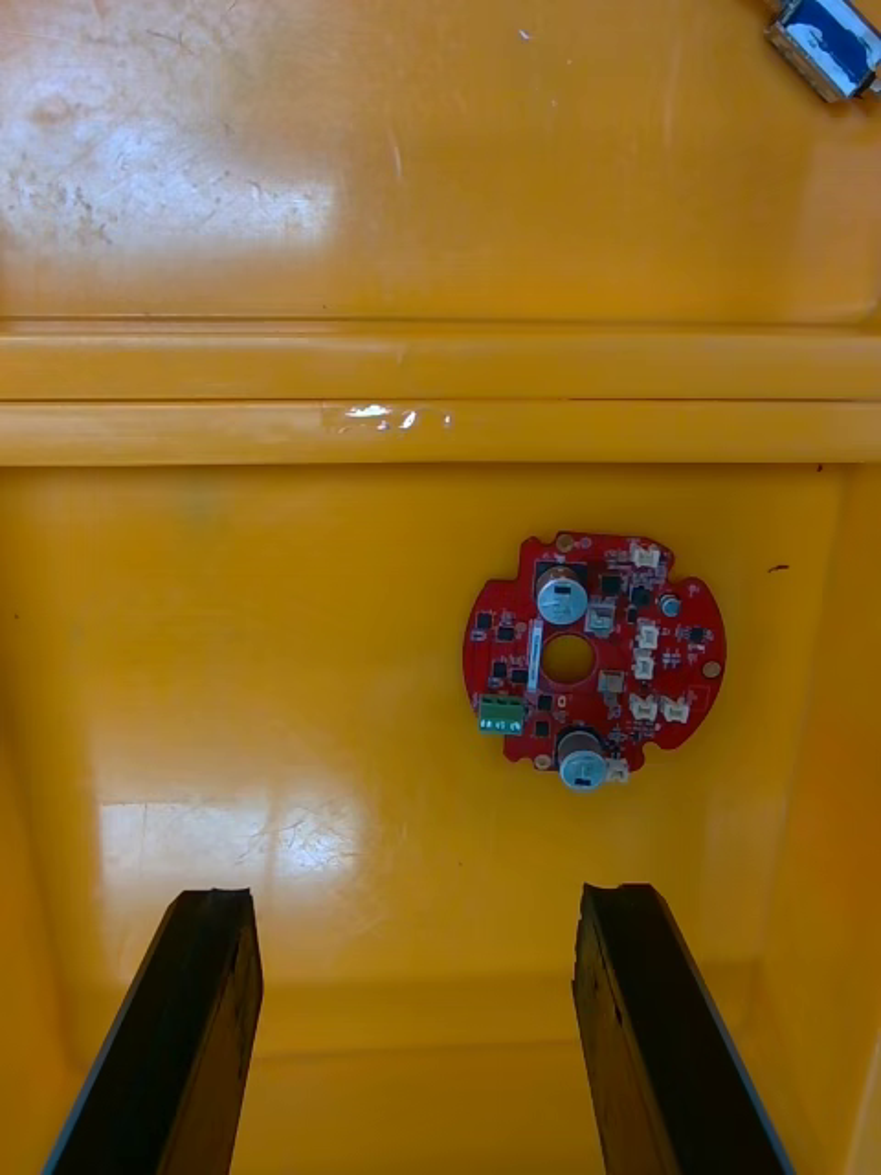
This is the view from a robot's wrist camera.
Input: please estimate depth for the circuit board seen at <659, 658>
Output: I'd say 25.3 cm.
Input: Width across the circuit board seen at <659, 658>, please.
Output: I'd say 8.6 cm.
Input: Report the point-to-point distance between the circuit board seen at <659, 658> and the yellow bin seen at <274, 364>.
Output: Close to 16.5 cm.
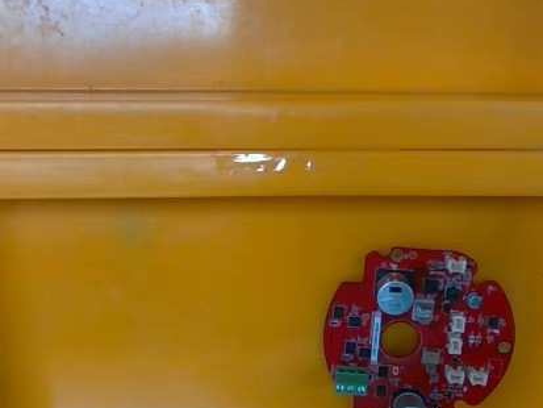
Input: please estimate depth for the yellow bin seen at <193, 125>
Output: I'd say 16.4 cm.
Input: Report the point-to-point distance between the yellow bin seen at <193, 125> and the circuit board seen at <466, 338>.
Output: Close to 16.3 cm.
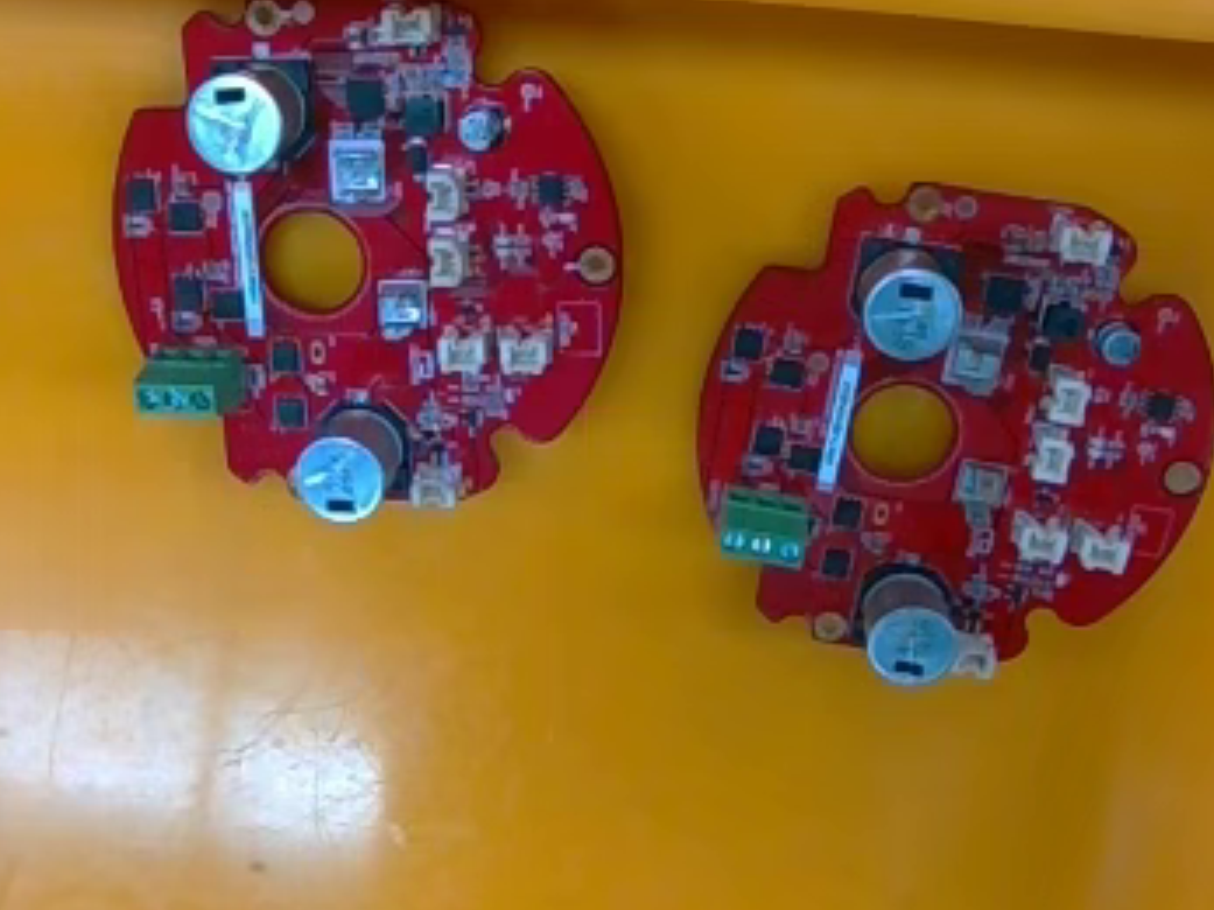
Input: please estimate depth for the circuit board seen at <1082, 442>
Output: I'd say 24.8 cm.
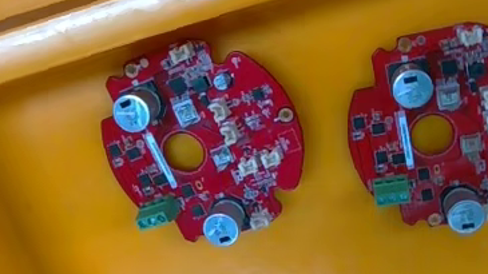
Input: please estimate depth for the silver capacitor seen at <463, 210>
Output: I'd say 23.0 cm.
